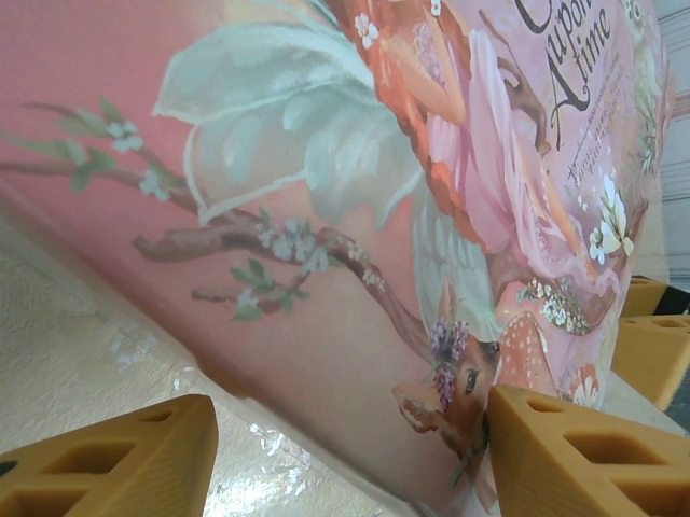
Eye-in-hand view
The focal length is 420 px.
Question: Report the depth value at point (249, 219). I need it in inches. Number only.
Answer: 2.3

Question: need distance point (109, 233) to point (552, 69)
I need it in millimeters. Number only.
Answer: 127

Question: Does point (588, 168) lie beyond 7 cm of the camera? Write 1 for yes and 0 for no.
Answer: 1

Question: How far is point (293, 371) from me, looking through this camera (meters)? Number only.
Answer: 0.061

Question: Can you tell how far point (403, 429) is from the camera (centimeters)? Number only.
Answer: 7.5

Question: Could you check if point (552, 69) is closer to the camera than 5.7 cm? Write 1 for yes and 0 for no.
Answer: 0

